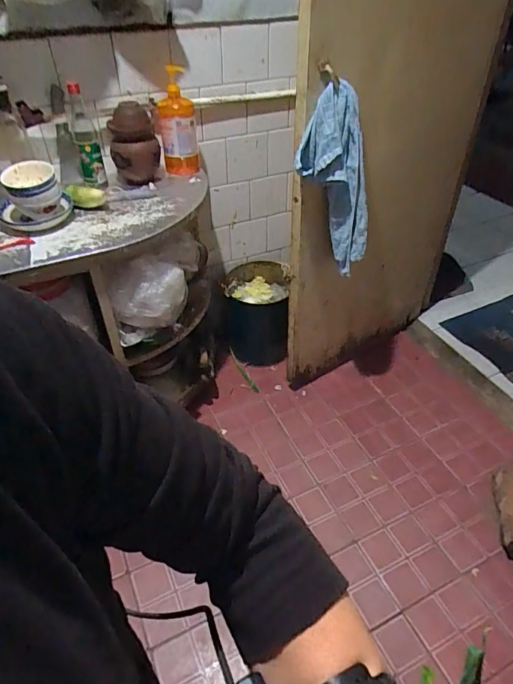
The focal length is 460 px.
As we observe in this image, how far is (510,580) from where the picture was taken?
117.7 centimetres

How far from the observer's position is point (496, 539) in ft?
4.127

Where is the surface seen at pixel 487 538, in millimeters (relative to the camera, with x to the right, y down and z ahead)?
(641, 544, 1264)

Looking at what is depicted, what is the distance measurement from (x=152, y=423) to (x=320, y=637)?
0.159 meters

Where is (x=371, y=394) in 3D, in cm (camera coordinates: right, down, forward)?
(42.0, 19.3, 166.9)

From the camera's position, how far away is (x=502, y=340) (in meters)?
1.826

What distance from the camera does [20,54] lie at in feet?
3.747

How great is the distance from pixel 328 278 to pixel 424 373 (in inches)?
23.21

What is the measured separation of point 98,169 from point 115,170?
58mm

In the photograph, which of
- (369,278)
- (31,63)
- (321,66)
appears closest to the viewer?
(321,66)

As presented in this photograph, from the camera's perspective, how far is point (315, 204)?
1219 mm

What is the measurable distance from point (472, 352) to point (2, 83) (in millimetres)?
1753

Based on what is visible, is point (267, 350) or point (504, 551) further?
point (267, 350)

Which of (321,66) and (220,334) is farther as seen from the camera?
(220,334)

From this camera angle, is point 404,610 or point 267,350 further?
point 267,350

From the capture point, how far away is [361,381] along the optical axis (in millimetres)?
1703

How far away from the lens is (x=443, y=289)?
1999mm

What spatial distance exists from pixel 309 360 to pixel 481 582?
826mm

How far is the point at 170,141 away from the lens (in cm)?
132.5

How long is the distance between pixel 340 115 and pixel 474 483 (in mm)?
1121

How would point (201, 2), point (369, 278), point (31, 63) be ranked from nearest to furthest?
point (31, 63)
point (201, 2)
point (369, 278)

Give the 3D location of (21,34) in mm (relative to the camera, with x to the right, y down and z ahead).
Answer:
(-578, -755, 1122)

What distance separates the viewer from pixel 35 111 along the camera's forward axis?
3.946 ft
